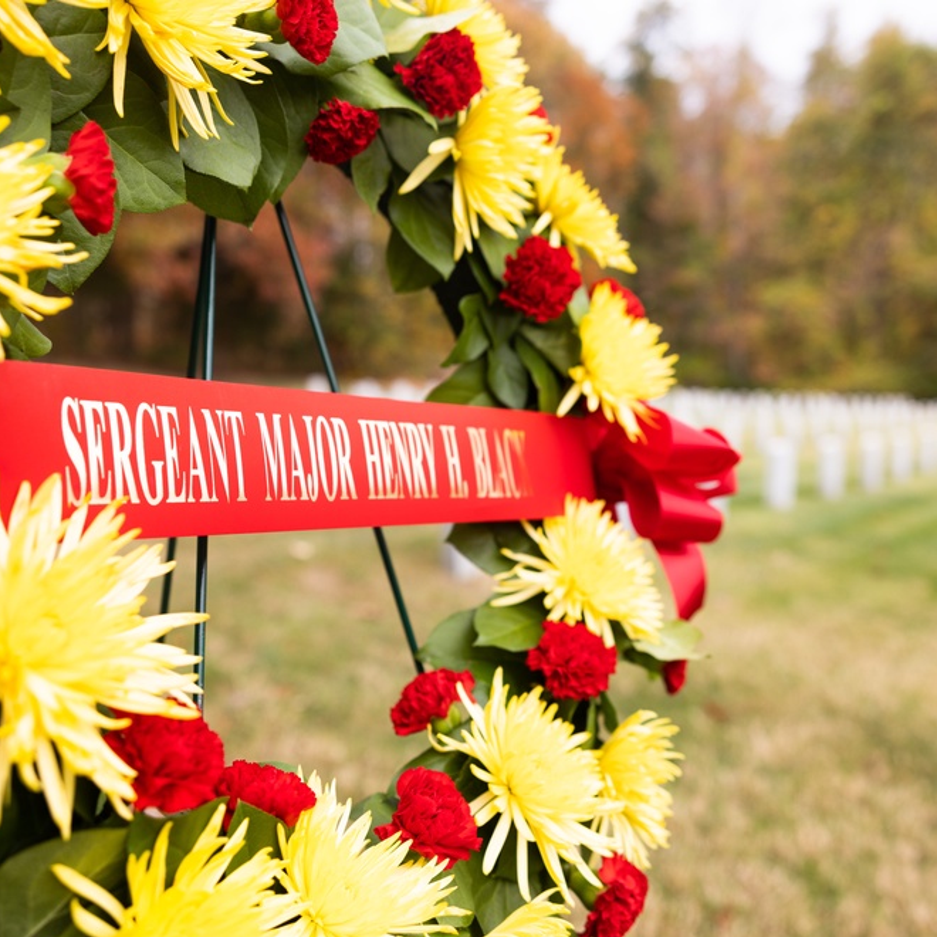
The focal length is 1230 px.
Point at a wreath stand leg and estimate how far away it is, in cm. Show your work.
Position in the image: (200, 372)
Edge pixels: (196, 704), (209, 215)
Span in pixels = √((209 − 196)² + (704 − 215)²) = 489 px
Physical span ≈ 28.9 cm
Distance from the camera = focal length × physical span ÷ span in pixels = 1230 × 28.9 ÷ 489 = 72.7 cm
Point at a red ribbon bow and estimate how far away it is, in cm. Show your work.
Position in the image: (669, 493)
Edge pixels: (653, 411), (703, 602)
Span in pixels = √((703 − 653)² + (602 − 411)²) = 197 px
Physical span ≈ 14.8 cm
Distance from the camera = focal length × physical span ÷ span in pixels = 1230 × 14.8 ÷ 197 = 92.4 cm
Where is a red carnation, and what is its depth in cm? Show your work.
Position in the image: (169, 760)
Edge pixels: (110, 730), (216, 791)
Span in pixels = √((216 − 110)² + (791 − 730)²) = 122 px
Physical span ≈ 5.0 cm
Distance from the camera = focal length × physical span ÷ span in pixels = 1230 × 5.0 ÷ 122 = 50.4 cm
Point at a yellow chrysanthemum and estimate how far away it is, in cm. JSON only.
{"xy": [33, 649], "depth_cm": 44.5}
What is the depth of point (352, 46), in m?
0.68
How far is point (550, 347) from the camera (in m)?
0.86
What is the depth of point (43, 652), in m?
0.45
